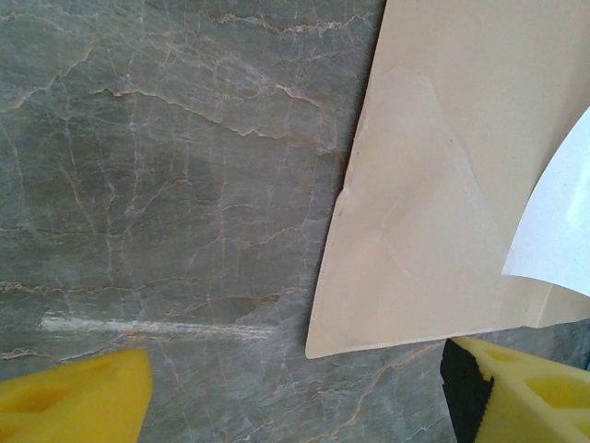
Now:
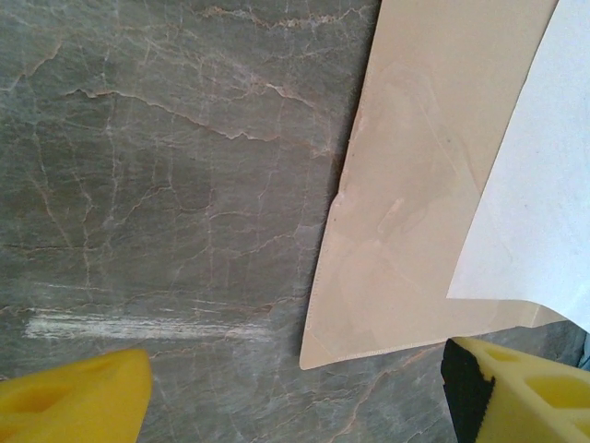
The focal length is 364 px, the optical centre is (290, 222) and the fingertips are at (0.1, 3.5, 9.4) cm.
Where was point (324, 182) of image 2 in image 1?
[330, 178]
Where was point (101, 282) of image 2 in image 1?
[122, 267]
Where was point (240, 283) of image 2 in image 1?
[249, 273]
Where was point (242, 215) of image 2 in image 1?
[252, 208]
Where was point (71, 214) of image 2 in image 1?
[96, 203]
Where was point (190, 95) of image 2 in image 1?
[206, 95]
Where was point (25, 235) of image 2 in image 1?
[55, 221]
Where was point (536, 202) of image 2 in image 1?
[538, 197]
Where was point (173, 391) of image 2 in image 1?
[185, 374]
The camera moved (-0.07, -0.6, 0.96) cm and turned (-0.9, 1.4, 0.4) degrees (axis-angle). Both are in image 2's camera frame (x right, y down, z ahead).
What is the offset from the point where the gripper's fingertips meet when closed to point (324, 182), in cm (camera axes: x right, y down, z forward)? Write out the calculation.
Match in image 1: (330, 178)
Lens distortion: small
Corrected for the turn = (330, 178) rotated by (0.9, -1.4, -0.4) degrees = (321, 172)
Shift in y = 172 - 182 = -10 px
Pixels from centre = 172 - 222 = -50 px
Depth = (focal length * move down - pixels from centre * move ahead) / shift = (364 * (-0.6) - (-50) * 0.96) / (-10) = (-218.4 - (-48)) / (-10) = -170.4 / (-10) = 17.0 cm
Right of the camera = (x - centre x) * depth / focal length = (324 - 290) * 17.0 / 364 = 1.6 cm
Down from the camera = (y - centre y) * depth / focal length = (182 - 222) * 17.0 / 364 = -1.9 cm
Offset = (right, down, depth) - fingertips = (1.6, -1.9, 17.0) - (0.1, 3.5, 9.4) = (1.5, -5.4, 7.6) cm
Between the fingers? no
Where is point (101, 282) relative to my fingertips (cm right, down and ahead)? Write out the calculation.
Match in image 1: (122, 267)
Lens distortion: small
Corrected for the turn = (122, 267) rotated by (0.9, -1.4, -0.4) degrees = (112, 263)
Shift in y = 263 - 282 = -19 px
Pixels from centre = 263 - 222 = 41 px
Depth = (focal length * move down - pixels from centre * move ahead) / shift = (364 * (-0.6) - 41 * 0.96) / (-19) = (-218.4 - 39.36) / (-19) = -257.76 / (-19) = 13.6 cm
Right of the camera = (x - centre x) * depth / focal length = (101 - 290) * 13.6 / 364 = -7.1 cm
Down from the camera = (y - centre y) * depth / focal length = (282 - 222) * 13.6 / 364 = 2.2 cm
Offset = (right, down, depth) - fingertips = (-7.1, 2.2, 13.6) - (0.1, 3.5, 9.4) = (-7.2, -1.3, 4.2) cm
Between the fingers? no
